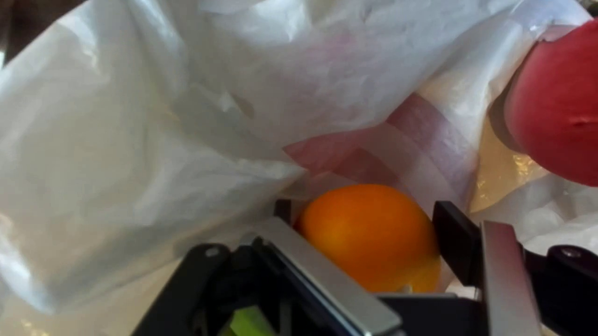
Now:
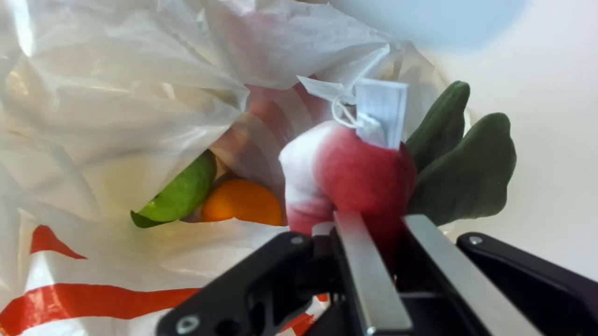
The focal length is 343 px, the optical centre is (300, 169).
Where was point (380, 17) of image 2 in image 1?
out of view
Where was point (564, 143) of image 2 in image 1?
out of view
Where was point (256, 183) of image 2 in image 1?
hidden
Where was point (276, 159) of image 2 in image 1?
hidden
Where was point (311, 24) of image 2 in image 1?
[401, 15]
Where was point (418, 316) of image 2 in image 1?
on the gripper
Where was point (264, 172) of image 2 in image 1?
hidden
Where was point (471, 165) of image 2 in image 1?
out of view
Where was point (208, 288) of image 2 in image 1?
on the gripper
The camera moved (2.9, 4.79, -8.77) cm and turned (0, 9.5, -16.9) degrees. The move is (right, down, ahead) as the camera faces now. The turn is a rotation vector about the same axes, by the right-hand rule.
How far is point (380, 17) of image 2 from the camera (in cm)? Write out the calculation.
In image 1: out of view, so can't triangulate
Estimated depth ≈ 28.1 cm
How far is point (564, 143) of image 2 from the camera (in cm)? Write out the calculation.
In image 1: out of view, so can't triangulate
Estimated depth ≈ 32.7 cm
